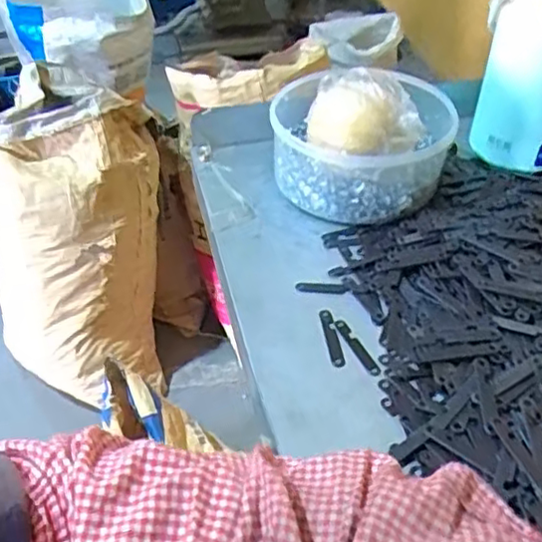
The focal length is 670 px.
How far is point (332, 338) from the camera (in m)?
0.447
